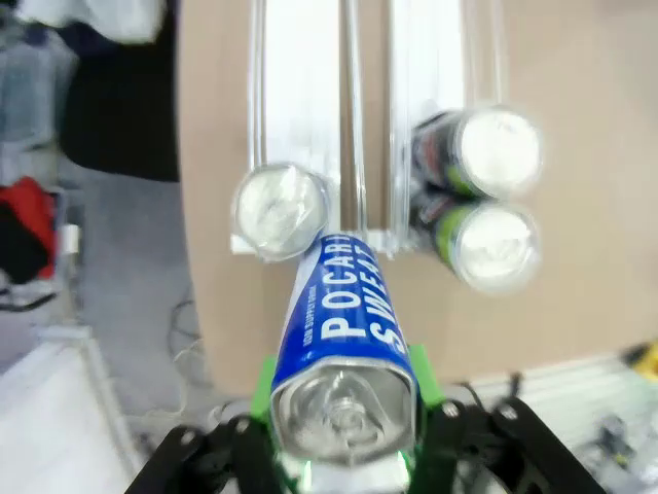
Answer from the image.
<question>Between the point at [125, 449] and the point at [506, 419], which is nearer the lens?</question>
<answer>point at [506, 419]</answer>
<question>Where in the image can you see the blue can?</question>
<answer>[344, 310]</answer>
